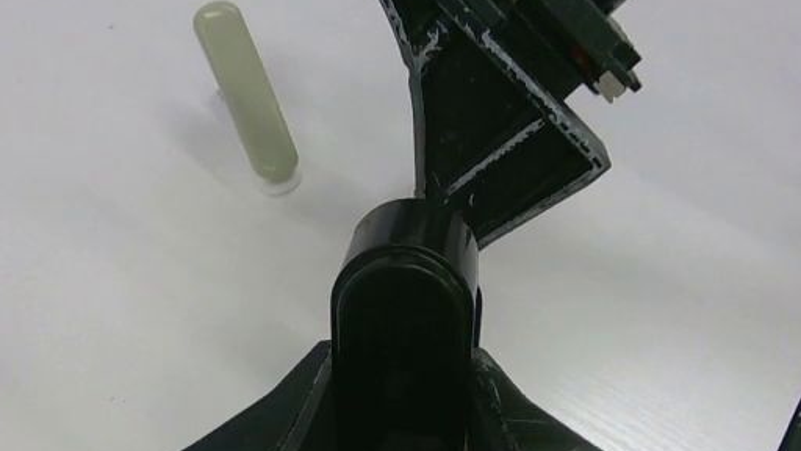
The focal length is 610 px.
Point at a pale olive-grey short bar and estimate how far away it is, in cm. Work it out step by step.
Position in the image: (249, 94)
Edge pixels: (227, 106), (271, 87)
Span in the image = √((271 - 227)² + (106 - 87)²) = 48 px
Actual span ≈ 2.8 cm
Depth = focal length × actual span / span in the image = 610 × 2.8 / 48 = 35.6 cm
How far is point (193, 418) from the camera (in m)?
0.335
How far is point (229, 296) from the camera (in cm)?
36.8
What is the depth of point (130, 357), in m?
0.351
